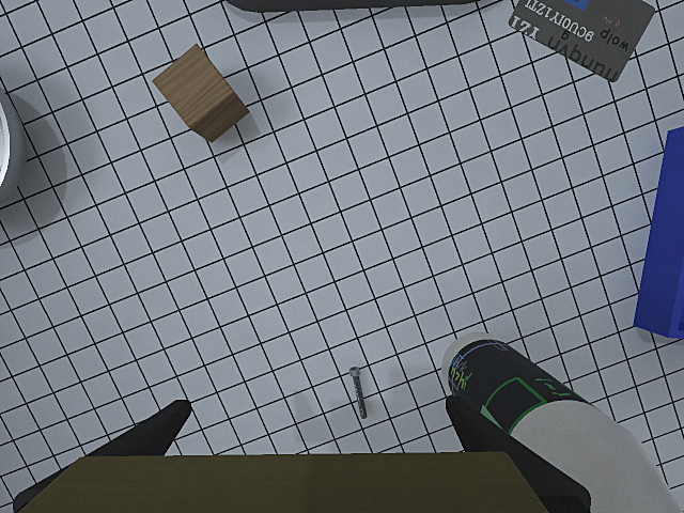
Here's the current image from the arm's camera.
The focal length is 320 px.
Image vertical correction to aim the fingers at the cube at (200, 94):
Up.
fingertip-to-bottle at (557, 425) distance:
10 cm.
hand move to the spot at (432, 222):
7 cm right, 7 cm up and 12 cm forward.
